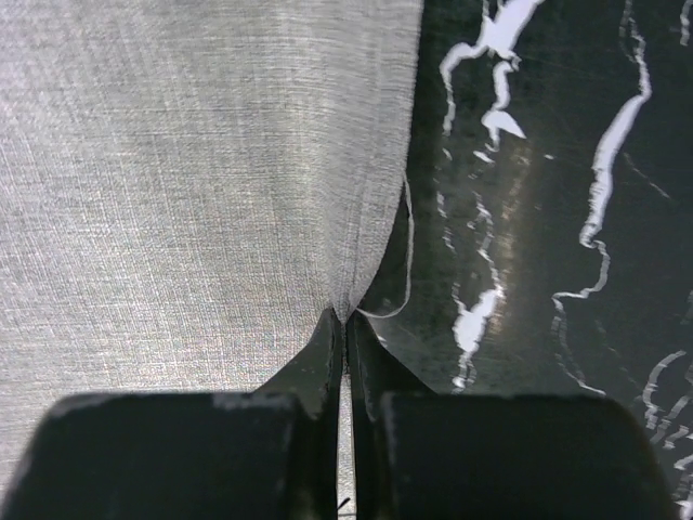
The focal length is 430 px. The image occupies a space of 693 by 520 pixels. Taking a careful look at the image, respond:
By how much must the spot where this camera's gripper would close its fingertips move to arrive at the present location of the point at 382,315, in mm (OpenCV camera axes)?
(13, -1, 3)

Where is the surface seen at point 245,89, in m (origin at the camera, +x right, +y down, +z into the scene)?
(-0.030, -0.049, 0.119)

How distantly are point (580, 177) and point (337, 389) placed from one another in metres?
0.107

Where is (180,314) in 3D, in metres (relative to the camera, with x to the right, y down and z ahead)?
(-0.060, 0.018, 0.148)

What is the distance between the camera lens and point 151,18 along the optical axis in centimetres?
11.1

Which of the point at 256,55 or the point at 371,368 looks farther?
the point at 256,55

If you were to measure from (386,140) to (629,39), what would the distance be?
7.4cm

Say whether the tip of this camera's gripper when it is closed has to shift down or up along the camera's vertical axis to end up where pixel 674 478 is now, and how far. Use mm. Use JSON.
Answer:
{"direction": "down", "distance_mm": 80}

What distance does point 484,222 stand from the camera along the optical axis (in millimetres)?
140

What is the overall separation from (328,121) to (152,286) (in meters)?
0.081

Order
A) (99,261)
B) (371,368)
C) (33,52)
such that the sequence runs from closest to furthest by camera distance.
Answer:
(371,368)
(33,52)
(99,261)

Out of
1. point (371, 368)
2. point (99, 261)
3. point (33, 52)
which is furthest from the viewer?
point (99, 261)

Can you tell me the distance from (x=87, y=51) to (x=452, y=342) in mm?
147

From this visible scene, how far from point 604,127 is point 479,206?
4.4cm

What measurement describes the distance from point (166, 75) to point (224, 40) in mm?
19

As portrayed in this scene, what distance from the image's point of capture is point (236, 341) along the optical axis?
154 mm

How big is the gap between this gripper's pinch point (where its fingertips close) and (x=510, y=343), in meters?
0.064

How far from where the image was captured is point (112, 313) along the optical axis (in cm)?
14.7

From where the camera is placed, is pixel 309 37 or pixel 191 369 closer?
pixel 309 37

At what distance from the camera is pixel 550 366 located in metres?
0.166

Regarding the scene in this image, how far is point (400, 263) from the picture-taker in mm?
144

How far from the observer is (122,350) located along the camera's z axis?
15.3cm

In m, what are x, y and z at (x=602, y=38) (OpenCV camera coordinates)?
(0.071, -0.064, 0.118)

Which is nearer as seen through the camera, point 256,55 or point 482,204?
point 256,55

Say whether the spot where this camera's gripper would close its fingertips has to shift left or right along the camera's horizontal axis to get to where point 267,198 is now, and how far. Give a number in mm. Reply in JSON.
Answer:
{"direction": "left", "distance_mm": 24}

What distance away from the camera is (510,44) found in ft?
0.387

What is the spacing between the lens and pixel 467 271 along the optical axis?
147 millimetres
